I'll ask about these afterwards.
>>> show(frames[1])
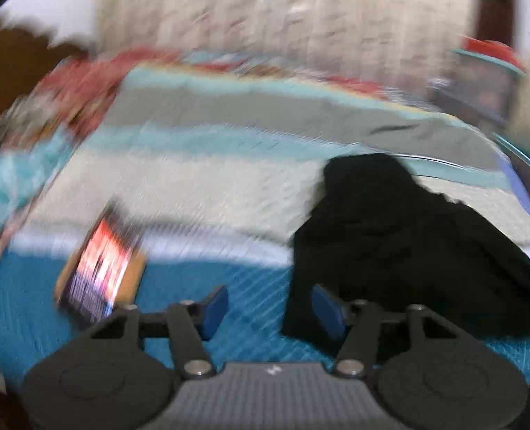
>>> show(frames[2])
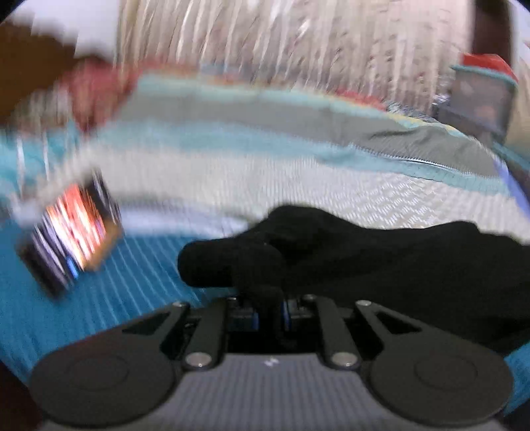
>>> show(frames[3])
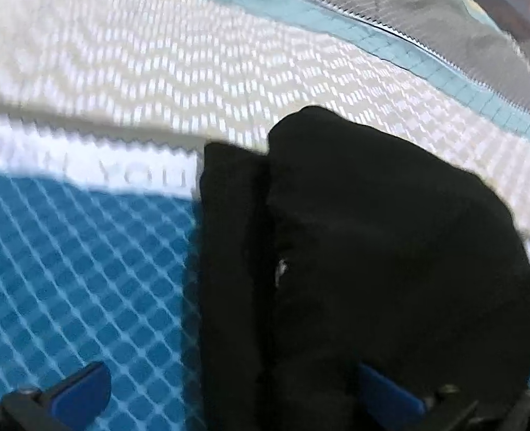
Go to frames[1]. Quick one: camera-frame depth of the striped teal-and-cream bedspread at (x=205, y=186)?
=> 0.43 m.
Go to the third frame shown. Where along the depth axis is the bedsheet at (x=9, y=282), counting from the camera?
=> 0.14 m.
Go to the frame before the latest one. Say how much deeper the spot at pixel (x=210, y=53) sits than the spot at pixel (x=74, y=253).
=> 0.90 m.
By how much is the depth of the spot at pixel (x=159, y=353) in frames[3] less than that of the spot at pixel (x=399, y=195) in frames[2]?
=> 0.27 m.
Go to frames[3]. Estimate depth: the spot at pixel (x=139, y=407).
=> 0.13 m.
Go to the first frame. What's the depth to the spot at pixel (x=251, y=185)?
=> 0.44 m.
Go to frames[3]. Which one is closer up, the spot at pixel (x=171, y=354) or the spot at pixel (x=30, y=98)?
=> The spot at pixel (x=171, y=354).
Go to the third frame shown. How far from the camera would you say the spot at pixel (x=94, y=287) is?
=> 0.16 m.
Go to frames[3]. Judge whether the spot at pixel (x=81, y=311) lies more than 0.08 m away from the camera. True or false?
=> True.
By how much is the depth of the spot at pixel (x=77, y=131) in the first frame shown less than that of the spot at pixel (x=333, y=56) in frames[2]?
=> 0.54 m.
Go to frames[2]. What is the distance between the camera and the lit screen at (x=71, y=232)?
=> 0.19 m.
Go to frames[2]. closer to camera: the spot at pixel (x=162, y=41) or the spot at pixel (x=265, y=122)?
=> The spot at pixel (x=265, y=122).
